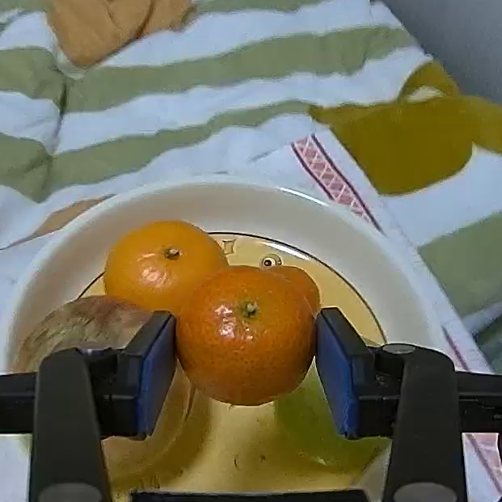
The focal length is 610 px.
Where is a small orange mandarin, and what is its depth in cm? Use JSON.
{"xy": [246, 335], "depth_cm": 14.2}
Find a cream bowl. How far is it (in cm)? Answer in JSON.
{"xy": [350, 223], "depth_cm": 30.8}
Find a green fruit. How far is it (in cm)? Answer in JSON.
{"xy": [311, 424], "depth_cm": 22.7}
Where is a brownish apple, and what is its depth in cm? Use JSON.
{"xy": [77, 328], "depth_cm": 21.7}
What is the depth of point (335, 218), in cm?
31.2
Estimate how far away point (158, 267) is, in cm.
26.0
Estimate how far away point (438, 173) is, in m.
0.52
